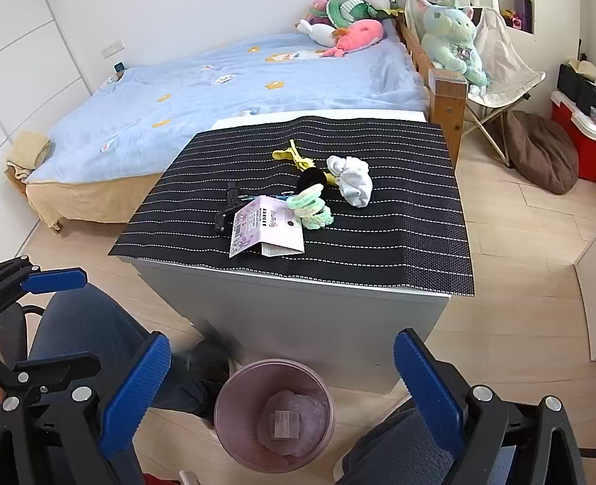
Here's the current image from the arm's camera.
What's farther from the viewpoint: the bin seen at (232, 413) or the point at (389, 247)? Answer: the bin seen at (232, 413)
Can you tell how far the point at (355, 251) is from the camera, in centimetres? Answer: 26.5 centimeters
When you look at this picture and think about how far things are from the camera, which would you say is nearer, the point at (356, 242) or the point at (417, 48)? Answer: the point at (356, 242)
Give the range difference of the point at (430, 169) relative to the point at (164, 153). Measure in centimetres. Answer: -35.4 centimeters
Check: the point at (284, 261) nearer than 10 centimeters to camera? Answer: no
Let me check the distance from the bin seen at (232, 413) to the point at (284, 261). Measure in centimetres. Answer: 39.2 centimeters
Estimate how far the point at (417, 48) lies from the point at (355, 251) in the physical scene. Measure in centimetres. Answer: 73.3 centimeters
